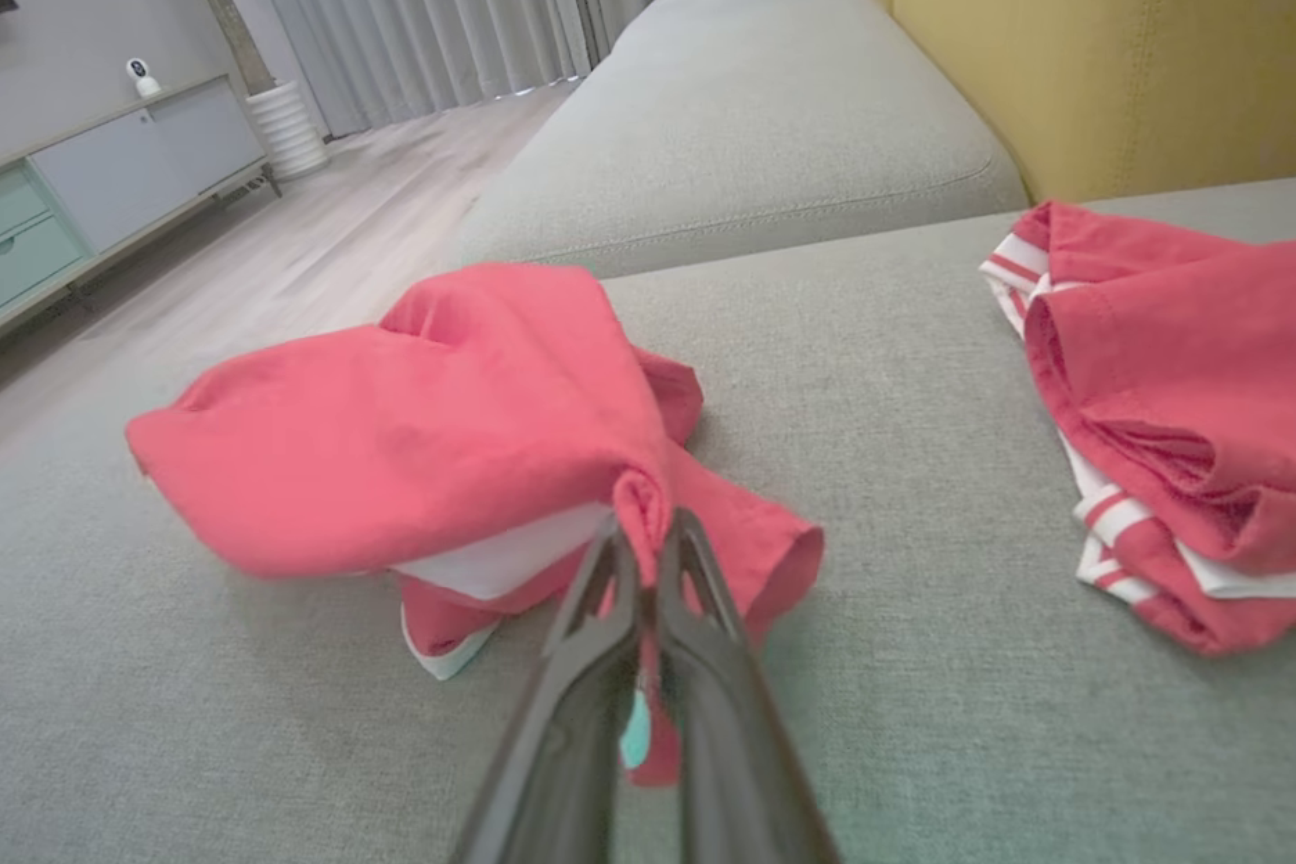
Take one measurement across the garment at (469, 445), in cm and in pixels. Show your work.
True span: about 11.7 cm
Opposite edges: (448, 273), (493, 633)
Span in pixels = sqrt((493 - 448)^2 + (633 - 273)^2) = 363 px
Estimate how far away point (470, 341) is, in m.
0.193
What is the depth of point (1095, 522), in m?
0.186
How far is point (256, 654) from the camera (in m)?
0.245
